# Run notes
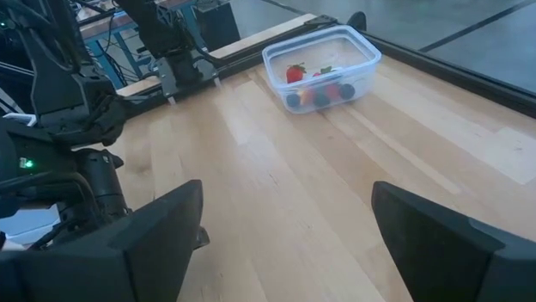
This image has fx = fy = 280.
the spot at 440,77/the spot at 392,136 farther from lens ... The spot at 440,77
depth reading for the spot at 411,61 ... 49.0 centimeters
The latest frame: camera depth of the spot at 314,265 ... 27.6 centimeters
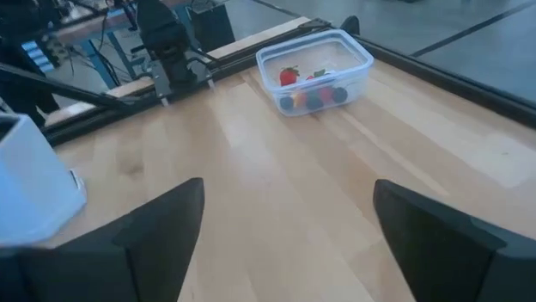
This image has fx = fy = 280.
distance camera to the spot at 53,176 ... 38.1 centimeters
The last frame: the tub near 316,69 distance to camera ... 54.4 centimeters
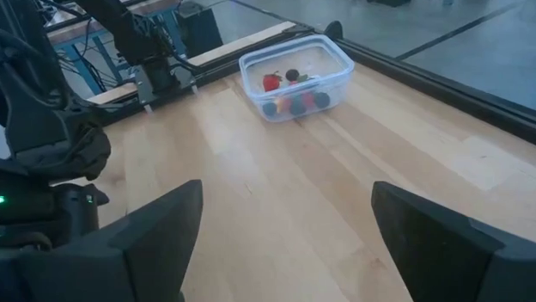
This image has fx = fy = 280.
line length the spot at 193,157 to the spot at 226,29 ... 330.9 centimeters
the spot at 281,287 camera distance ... 26.8 centimeters
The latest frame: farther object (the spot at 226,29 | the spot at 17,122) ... The spot at 226,29
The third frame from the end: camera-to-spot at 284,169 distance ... 38.2 centimeters
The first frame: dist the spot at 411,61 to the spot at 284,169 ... 31.5 centimeters
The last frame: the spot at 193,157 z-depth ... 44.6 centimeters
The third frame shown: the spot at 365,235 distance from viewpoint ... 28.9 centimeters
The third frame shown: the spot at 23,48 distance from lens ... 24.6 centimeters
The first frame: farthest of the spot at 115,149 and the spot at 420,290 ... The spot at 115,149
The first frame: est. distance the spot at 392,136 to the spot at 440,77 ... 16.1 centimeters
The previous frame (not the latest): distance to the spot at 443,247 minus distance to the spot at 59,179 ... -31.8 centimeters
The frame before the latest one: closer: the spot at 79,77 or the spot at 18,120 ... The spot at 18,120
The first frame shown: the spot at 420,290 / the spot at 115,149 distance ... 56.5 centimeters
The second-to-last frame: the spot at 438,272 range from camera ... 7.4 centimeters
